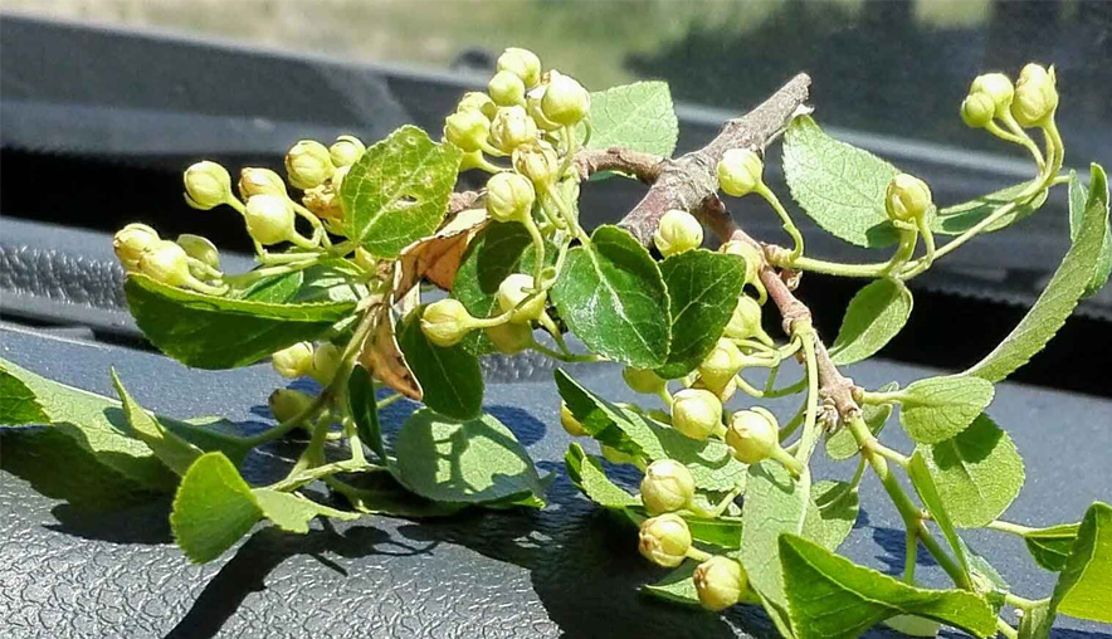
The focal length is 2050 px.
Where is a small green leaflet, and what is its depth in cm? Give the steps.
Position in the image: (224, 323)
Endpoints: (131, 313), (347, 316)
Size in the image = sqrt((347 - 131)^2 + (316 - 313)^2) = 216 px
Physical size ≈ 2.9 cm
Depth = focal length * physical size / size in the image = 2050 * 2.9 / 216 = 27.5 cm
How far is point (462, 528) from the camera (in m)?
0.308
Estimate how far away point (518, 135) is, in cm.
28.3
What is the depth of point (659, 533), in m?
0.268
